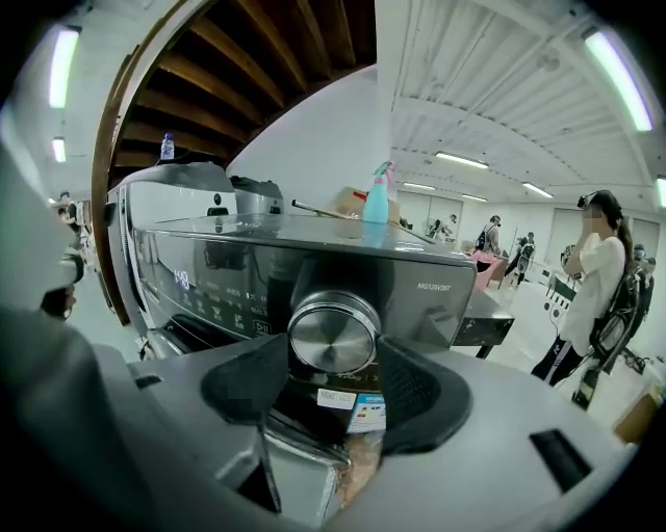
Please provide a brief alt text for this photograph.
A gripper is positioned around the round knob of a dark appliance in a bright room where several people are standing.
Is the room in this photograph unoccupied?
No, several people are present in the room.
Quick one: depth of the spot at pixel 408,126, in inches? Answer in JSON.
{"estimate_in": 85.2}
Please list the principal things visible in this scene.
Appliances, a control knob, gripper fingers, bottles, a wooden staircase, ceiling lights, people
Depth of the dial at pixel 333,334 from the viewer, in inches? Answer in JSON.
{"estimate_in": 3.6}
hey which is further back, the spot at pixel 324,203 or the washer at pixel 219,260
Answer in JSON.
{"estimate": "spot at pixel 324,203"}
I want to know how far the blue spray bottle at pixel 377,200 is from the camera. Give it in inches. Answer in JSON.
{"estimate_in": 18.4}
